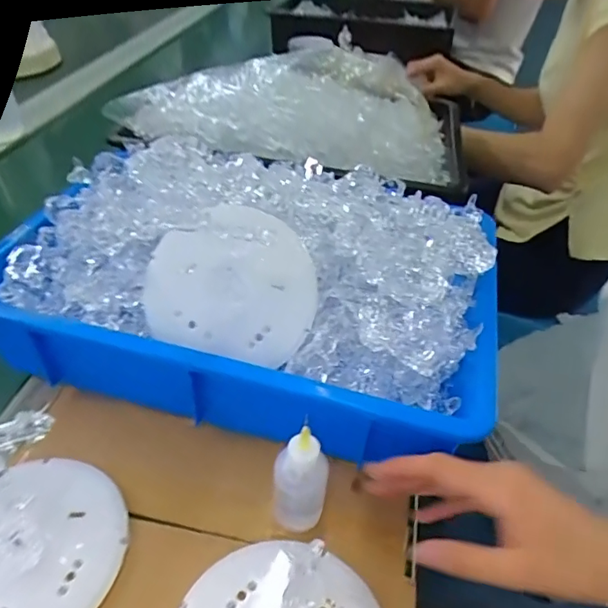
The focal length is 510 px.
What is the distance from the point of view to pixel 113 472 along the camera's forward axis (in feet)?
1.237

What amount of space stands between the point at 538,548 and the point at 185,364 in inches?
9.50

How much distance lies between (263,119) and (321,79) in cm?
7.9

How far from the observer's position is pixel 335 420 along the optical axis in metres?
0.344

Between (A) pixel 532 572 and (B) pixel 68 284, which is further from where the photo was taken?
(B) pixel 68 284

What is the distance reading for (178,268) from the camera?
387 millimetres

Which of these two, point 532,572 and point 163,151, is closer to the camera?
point 532,572

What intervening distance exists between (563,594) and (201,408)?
0.259 m

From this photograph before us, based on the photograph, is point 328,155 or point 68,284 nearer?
point 68,284

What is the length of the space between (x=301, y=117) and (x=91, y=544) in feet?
1.426

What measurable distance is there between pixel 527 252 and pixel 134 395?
2.362 ft

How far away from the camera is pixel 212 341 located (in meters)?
0.384

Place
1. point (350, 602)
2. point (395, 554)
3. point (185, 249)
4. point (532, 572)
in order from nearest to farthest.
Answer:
point (532, 572) → point (350, 602) → point (395, 554) → point (185, 249)

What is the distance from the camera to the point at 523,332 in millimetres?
942

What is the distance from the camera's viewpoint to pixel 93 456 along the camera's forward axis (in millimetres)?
385

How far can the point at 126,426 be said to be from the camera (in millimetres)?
403

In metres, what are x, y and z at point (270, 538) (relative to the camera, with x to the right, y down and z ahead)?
(-0.023, 0.162, 0.352)

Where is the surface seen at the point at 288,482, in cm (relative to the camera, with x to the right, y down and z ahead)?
(-1.0, 11.2, 32.1)

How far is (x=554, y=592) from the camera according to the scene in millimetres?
276

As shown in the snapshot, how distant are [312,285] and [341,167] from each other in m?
0.235

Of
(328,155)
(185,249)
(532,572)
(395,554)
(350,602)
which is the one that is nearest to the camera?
(532,572)

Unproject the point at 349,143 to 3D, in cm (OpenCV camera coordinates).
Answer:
(5.1, -17.9, 56.8)

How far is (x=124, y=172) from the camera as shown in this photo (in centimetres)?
45.9
